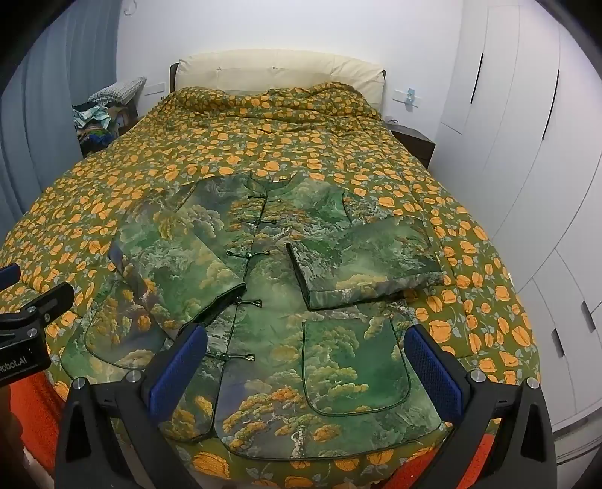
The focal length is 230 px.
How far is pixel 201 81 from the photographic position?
4.108 feet

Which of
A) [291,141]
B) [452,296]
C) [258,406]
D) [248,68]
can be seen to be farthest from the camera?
[248,68]

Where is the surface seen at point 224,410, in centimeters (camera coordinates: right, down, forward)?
(-8.9, 17.4, 20.9)

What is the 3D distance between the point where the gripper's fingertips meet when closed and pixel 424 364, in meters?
0.070

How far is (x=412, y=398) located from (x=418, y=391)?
0.014 meters

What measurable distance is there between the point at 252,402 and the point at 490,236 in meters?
1.669

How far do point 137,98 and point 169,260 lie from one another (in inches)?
89.82

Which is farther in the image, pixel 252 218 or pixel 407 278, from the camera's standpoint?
pixel 252 218

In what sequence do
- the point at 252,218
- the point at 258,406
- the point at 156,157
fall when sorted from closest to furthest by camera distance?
1. the point at 258,406
2. the point at 252,218
3. the point at 156,157

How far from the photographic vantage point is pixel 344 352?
286 millimetres

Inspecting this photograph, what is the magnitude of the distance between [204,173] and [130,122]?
1.821 metres

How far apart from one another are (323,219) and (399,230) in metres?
0.158

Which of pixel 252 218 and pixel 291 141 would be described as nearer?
pixel 252 218

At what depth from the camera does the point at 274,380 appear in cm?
25.4

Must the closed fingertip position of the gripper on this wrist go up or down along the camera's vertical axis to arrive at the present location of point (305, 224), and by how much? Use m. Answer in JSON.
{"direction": "up", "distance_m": 0.105}

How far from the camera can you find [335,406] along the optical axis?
9.03 inches

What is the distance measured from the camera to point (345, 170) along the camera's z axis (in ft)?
2.401

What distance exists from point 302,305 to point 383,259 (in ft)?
0.523

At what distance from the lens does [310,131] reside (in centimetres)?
102.5

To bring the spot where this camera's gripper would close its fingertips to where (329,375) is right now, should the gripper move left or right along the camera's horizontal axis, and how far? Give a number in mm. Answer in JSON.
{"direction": "right", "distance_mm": 33}

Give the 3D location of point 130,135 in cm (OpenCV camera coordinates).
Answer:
(-106.9, -76.0, 97.5)

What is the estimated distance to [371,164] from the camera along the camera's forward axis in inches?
31.41

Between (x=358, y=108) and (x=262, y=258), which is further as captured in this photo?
(x=358, y=108)

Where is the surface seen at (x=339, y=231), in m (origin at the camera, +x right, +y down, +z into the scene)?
(0.070, -0.051, 0.436)

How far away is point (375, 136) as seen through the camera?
1.118 m

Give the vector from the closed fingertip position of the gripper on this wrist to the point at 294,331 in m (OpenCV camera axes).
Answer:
(-0.013, 0.066, 0.179)

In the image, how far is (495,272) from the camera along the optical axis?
0.431 metres
